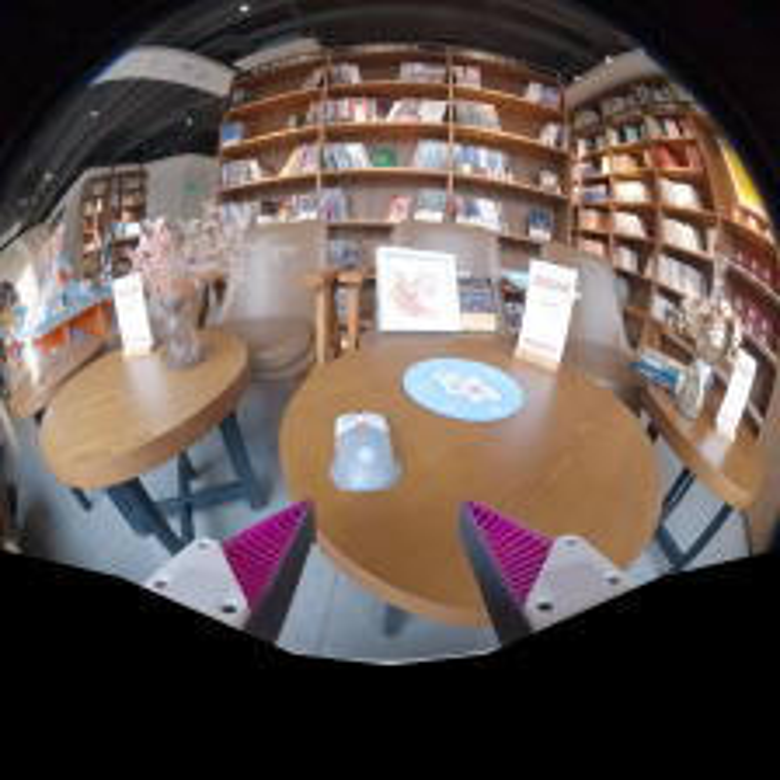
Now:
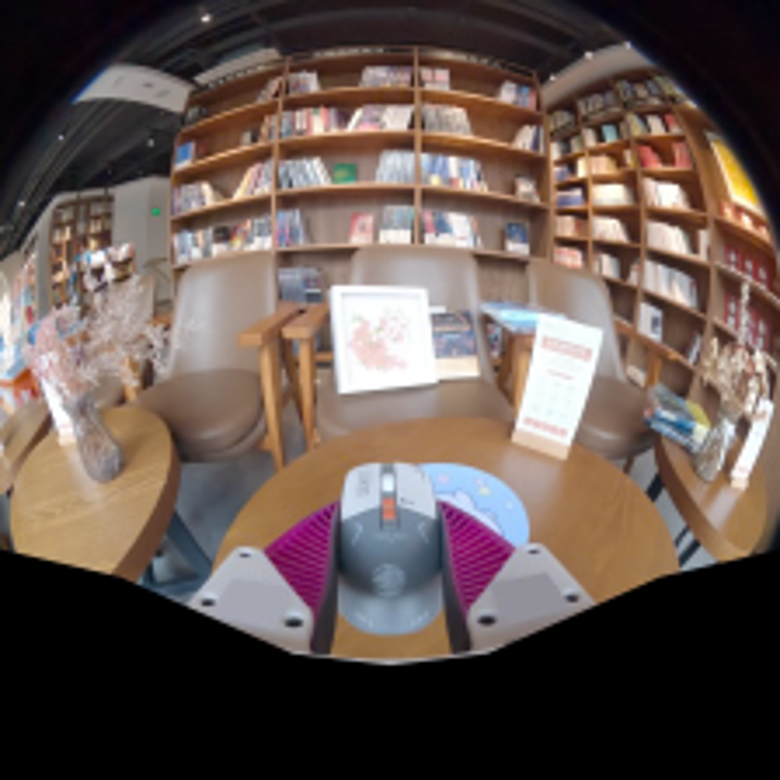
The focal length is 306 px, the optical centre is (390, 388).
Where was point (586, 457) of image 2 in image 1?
[573, 373]
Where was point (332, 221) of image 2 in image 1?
[372, 200]
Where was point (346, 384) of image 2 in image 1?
[386, 324]
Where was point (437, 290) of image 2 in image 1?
[463, 259]
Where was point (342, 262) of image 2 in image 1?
[380, 237]
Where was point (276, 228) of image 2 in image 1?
[321, 203]
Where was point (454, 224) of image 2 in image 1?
[482, 209]
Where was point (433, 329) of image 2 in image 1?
[459, 289]
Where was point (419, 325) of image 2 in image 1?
[447, 284]
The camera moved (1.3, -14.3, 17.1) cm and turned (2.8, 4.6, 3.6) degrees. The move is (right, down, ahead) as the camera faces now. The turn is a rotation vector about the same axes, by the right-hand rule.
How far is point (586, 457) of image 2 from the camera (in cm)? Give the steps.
In image 1: (573, 373)
Lens distortion: too large to triangulate
Depth: about 42.8 cm
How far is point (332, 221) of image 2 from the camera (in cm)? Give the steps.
In image 1: (372, 200)
Lens distortion: too large to triangulate
Depth: about 180.2 cm
